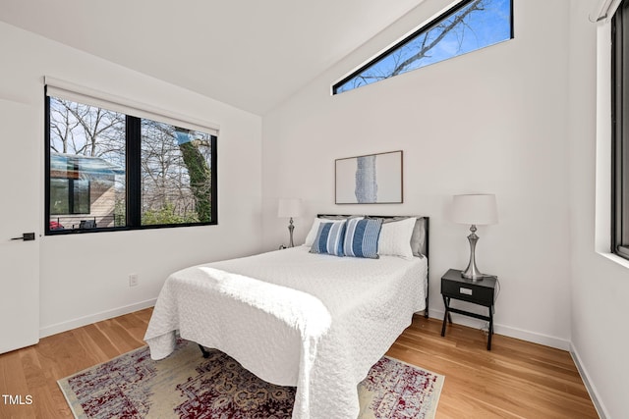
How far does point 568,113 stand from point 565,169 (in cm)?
43

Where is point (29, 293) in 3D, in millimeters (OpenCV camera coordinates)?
(-2337, 694, 2240)

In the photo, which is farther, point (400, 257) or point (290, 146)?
point (290, 146)

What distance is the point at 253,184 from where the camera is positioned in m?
4.26

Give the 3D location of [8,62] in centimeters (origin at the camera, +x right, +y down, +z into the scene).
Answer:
(-248, -119, 221)

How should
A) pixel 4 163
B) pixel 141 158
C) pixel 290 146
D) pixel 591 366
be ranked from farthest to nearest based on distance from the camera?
pixel 290 146
pixel 141 158
pixel 4 163
pixel 591 366

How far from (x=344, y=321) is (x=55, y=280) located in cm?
271

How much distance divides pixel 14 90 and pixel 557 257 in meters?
4.63

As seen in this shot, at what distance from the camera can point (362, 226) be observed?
2721 mm

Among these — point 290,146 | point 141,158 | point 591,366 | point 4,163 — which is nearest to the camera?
point 591,366

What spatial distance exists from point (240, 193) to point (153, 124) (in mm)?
1397

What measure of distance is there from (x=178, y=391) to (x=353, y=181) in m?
2.58

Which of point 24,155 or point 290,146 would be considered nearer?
point 24,155

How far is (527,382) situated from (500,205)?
135cm

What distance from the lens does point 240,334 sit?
59.9 inches

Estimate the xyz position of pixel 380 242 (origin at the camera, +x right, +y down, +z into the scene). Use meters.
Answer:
(0.65, 0.33, 2.66)

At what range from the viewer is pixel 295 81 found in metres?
3.72

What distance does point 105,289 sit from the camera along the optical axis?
275 cm

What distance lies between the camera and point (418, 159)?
9.41ft

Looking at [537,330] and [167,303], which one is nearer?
[167,303]

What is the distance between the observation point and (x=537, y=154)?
226cm

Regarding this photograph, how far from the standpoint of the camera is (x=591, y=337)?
168 centimetres

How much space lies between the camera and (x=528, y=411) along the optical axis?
1513mm
